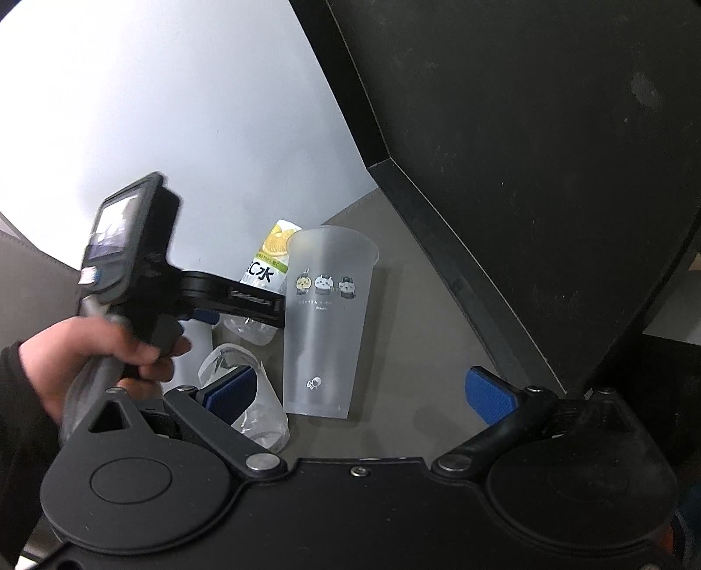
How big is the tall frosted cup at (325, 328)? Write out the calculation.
Actual span ≈ 14.4 cm
Endpoints: (317, 415), (335, 226)
Apparent span = √((335 − 317)² + (415 − 226)²) = 190 px
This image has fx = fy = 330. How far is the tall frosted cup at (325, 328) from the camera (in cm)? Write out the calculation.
Depth = focal length × actual span / apparent span = 330 × 14.4 / 190 = 25.0 cm
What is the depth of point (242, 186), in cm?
34.1
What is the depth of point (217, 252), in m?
0.39
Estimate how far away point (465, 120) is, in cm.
15.2
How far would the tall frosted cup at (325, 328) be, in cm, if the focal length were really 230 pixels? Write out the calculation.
Depth = focal length × actual span / apparent span = 230 × 14.4 / 190 = 17.4 cm
